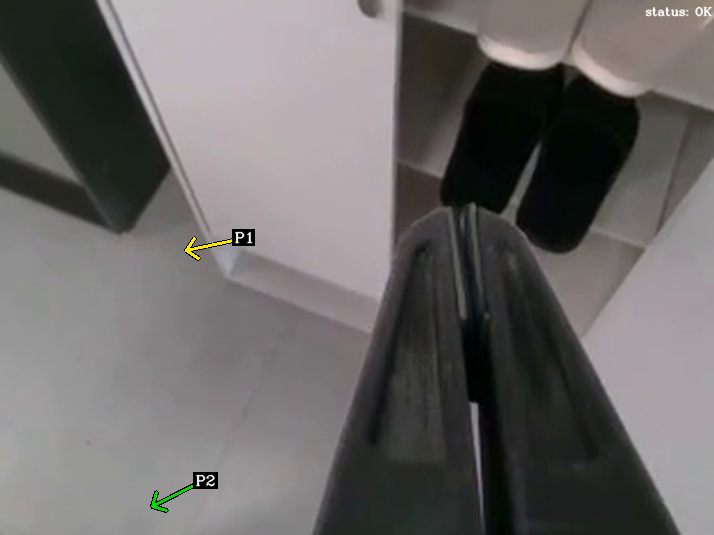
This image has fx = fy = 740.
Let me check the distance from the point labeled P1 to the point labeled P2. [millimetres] Approx. 378 mm.
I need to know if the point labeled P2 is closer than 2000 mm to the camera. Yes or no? Yes.
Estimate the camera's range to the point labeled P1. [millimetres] Approx. 1161 mm.
